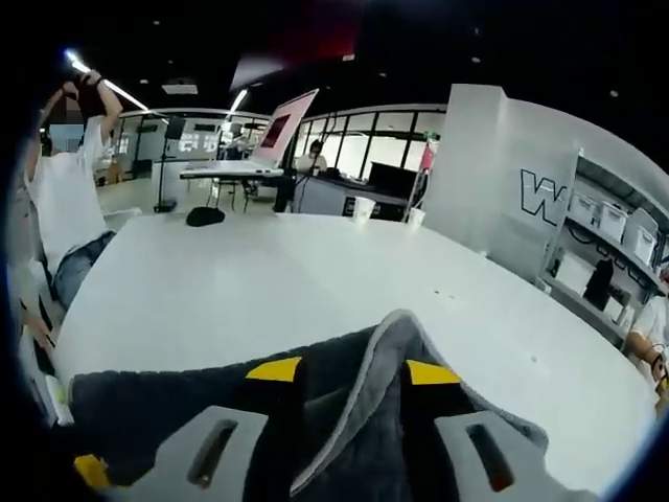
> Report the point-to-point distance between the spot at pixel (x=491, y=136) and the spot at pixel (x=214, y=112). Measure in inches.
241.9
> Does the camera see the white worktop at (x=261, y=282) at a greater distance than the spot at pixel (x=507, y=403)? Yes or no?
Yes
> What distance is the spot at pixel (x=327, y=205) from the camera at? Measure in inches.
91.2
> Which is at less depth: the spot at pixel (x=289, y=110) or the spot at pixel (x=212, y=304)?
spot at pixel (x=212, y=304)
